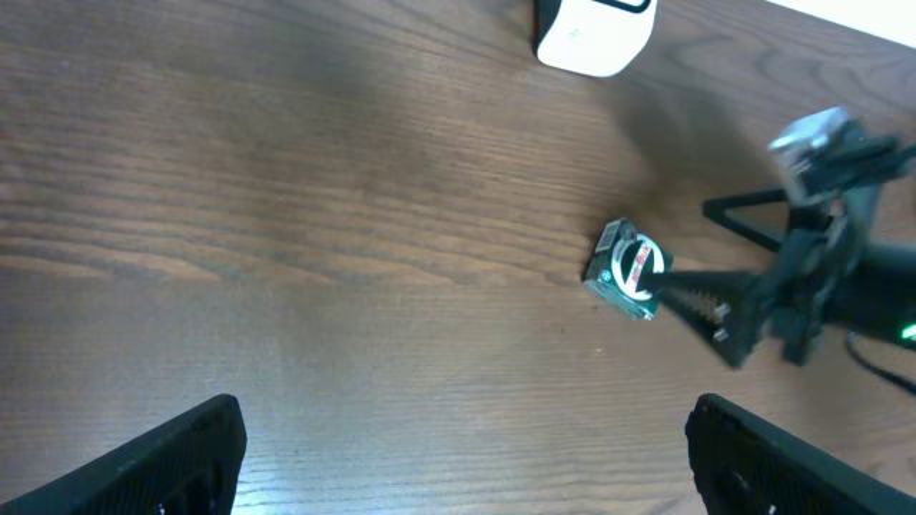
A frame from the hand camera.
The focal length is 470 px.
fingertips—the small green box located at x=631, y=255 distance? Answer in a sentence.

Distance is 326 millimetres.

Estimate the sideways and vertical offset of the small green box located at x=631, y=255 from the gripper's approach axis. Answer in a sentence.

You'd move 141 millimetres to the right and 95 millimetres down.

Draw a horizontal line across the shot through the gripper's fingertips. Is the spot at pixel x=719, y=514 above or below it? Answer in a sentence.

The spot at pixel x=719, y=514 appears below the gripper's fingertips in the shot.

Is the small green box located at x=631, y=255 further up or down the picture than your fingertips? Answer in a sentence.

The small green box located at x=631, y=255 is further up in the picture.

